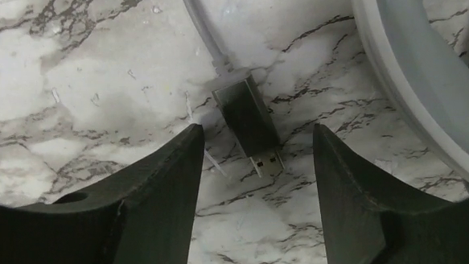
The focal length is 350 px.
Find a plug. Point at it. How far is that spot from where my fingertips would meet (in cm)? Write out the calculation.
Where the fingertips would meet: pixel (258, 131), depth: about 14.9 cm
Plug: pixel (237, 95), depth: about 14.1 cm
Ahead = object depth - fingertip depth = 14.1 - 14.9 = -0.8 cm
Right of the fingertips: about -0.8 cm
Down from the fingertips: about -1.6 cm
Distance = sqrt(ahead^2 + right^2 + down^2) = sqrt((-0.8)^2 + (-0.8)^2 + (-1.6)^2) = 2.0 cm
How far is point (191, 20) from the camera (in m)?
0.138
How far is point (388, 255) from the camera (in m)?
0.055
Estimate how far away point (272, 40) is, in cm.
14.1
